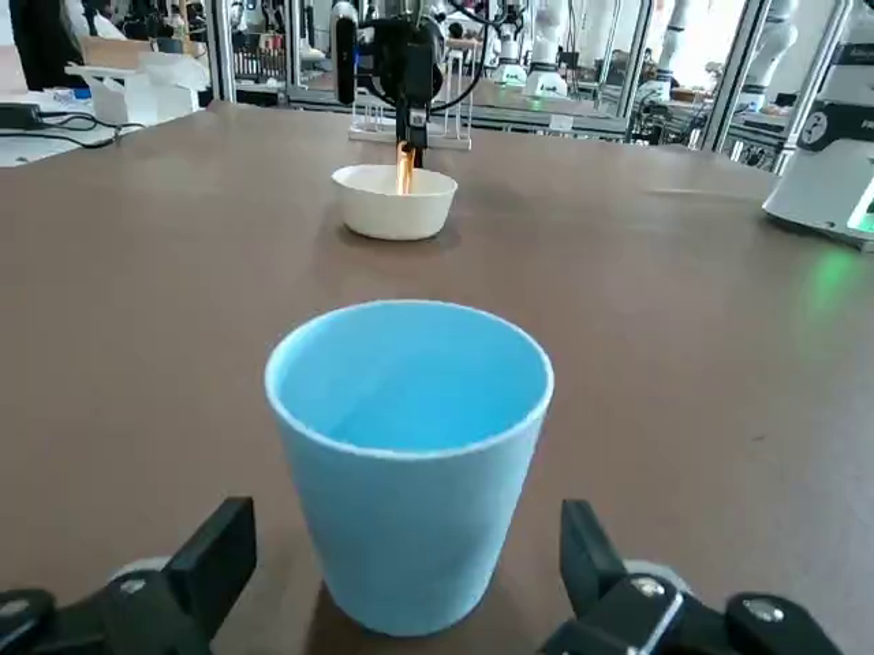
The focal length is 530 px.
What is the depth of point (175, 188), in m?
0.577
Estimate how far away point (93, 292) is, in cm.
34.4
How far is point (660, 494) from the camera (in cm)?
22.7
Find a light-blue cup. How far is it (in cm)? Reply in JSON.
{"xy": [411, 403], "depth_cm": 18.0}
